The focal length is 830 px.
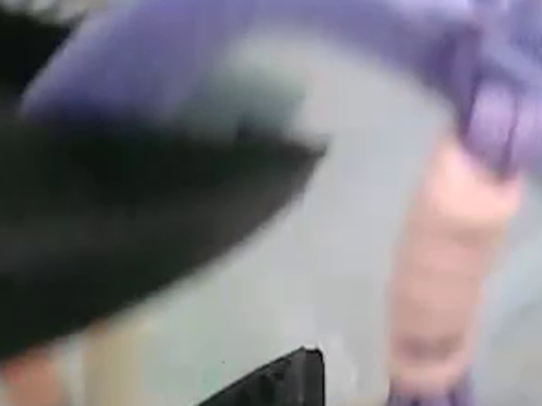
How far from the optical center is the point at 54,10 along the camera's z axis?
0.395ft

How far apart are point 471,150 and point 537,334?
0.952 feet

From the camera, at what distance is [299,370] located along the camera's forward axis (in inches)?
4.87

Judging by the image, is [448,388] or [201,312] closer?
[448,388]

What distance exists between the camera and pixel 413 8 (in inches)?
4.33

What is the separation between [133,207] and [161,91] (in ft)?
0.072

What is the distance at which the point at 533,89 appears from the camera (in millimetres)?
118

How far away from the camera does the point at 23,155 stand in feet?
0.332

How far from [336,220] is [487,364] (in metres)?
0.108

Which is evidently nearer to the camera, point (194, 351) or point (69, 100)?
point (69, 100)

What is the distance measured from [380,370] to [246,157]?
259 mm

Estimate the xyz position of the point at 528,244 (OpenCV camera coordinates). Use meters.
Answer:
(0.135, 0.022, 0.426)

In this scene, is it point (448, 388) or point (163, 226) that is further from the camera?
point (448, 388)

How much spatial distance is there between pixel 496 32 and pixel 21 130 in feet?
0.209

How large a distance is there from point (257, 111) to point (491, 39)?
0.126 feet

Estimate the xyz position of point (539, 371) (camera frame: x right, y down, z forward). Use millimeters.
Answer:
(123, 78, 370)

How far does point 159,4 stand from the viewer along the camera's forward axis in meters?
0.108

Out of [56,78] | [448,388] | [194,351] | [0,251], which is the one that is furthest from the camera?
[194,351]

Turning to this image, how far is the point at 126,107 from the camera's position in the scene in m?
0.120

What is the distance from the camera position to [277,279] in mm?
399

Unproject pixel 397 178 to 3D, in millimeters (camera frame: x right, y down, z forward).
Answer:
(69, -14, 452)

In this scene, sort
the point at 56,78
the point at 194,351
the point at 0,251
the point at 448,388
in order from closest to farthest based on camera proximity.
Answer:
the point at 0,251, the point at 56,78, the point at 448,388, the point at 194,351

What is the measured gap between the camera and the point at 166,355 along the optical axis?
366 mm
